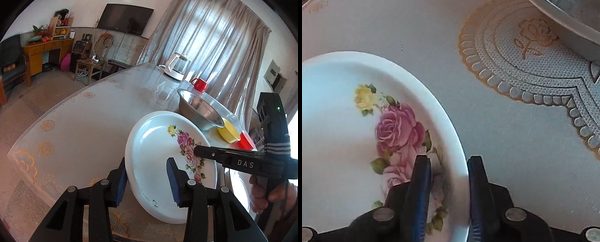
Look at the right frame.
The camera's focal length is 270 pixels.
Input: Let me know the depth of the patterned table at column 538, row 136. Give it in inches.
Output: 5.9 inches
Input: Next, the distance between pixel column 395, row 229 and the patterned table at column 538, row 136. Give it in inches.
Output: 4.0 inches
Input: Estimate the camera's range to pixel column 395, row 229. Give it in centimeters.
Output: 7.6 centimeters
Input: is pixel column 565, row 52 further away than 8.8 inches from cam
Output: Nope
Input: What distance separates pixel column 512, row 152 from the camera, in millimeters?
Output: 148 millimeters
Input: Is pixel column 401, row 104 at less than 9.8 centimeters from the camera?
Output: Nope
